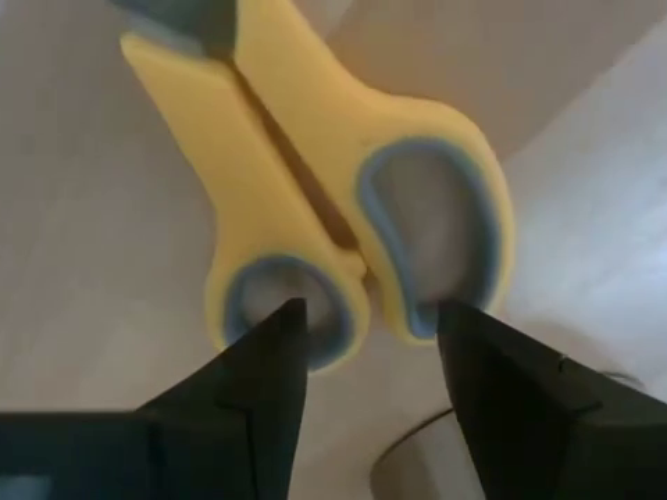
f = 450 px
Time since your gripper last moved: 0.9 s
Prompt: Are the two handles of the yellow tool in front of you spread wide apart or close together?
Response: Close together

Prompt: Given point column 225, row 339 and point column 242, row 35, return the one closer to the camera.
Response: Point column 242, row 35, I think.

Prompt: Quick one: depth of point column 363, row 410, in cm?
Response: 15.6 cm, roughly.

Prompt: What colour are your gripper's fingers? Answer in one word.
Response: Black

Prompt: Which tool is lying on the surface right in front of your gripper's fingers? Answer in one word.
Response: Scissors

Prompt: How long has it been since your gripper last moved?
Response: 0.9 s

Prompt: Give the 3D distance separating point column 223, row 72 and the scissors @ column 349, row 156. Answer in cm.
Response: Roughly 2.5 cm.

